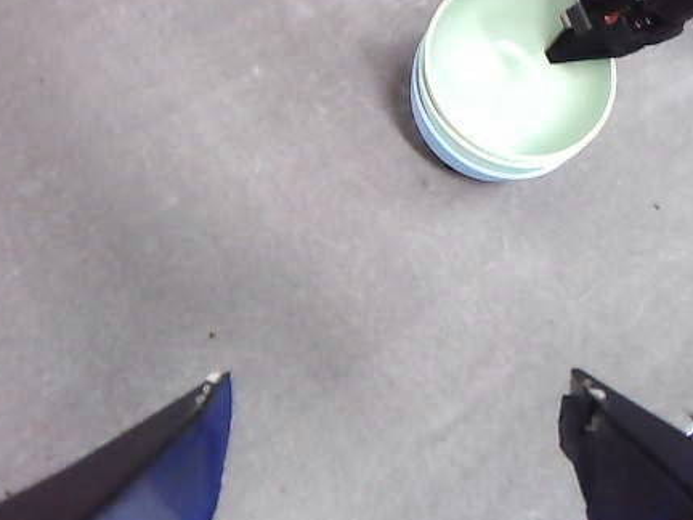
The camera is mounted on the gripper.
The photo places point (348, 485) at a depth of 0.461 m.
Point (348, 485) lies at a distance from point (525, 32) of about 0.365 m.
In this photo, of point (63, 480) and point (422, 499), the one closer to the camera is point (63, 480).
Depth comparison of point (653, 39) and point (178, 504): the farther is point (653, 39).
